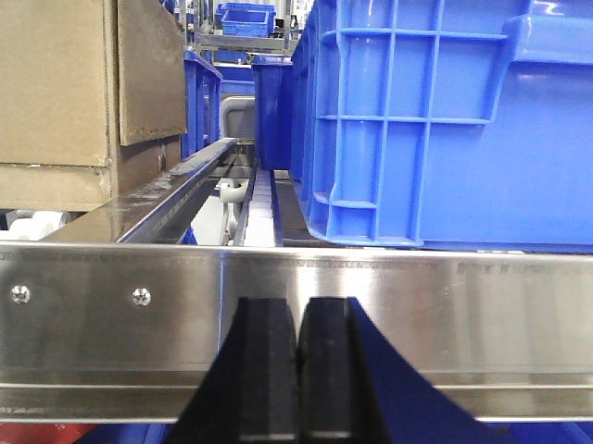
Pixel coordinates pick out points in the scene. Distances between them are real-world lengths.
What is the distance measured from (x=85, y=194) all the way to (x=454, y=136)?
288mm

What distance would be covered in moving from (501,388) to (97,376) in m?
0.21

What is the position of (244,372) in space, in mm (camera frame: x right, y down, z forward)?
(-9, 29, 81)

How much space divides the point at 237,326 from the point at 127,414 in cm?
16.9

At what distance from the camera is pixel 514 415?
243mm

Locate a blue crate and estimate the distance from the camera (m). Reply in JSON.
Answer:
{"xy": [446, 120], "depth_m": 0.280}

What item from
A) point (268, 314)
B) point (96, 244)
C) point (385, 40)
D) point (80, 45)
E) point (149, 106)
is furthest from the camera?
point (149, 106)

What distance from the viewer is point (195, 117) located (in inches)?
29.64

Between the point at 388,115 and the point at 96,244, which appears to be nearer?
the point at 96,244

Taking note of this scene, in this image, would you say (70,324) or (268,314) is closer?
(268,314)

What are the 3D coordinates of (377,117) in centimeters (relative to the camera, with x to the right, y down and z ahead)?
(4.9, -5.5, 28.0)

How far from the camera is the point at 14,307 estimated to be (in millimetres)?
220

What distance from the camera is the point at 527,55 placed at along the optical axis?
265mm

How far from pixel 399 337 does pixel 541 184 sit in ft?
0.48

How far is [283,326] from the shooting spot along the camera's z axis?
95 millimetres

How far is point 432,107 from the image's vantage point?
0.28 metres

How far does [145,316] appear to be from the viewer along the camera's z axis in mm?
229

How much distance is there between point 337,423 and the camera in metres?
0.07
